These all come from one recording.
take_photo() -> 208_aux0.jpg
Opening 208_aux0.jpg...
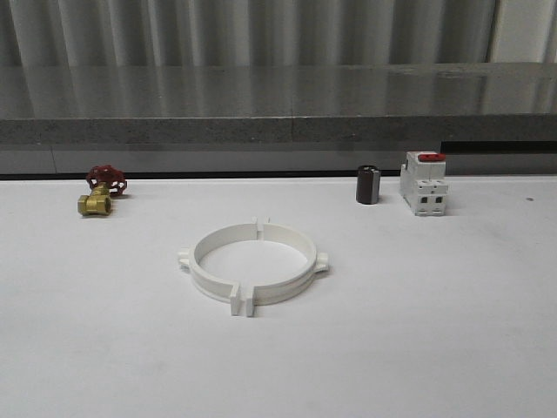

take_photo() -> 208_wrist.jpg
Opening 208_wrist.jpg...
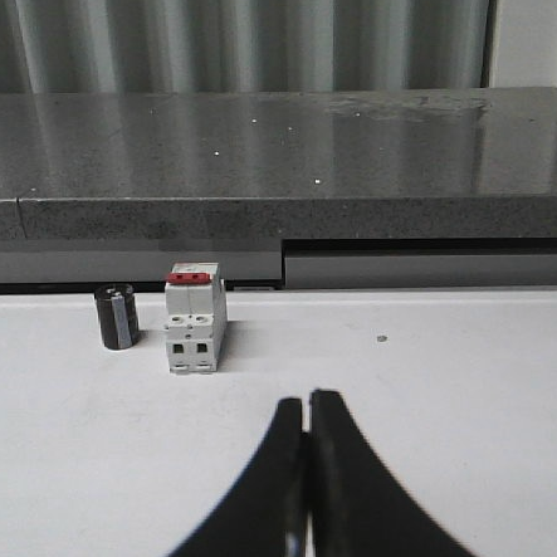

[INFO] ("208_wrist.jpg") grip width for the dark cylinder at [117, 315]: 2.9 centimetres.
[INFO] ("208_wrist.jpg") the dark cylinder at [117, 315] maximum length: 5.1 centimetres.
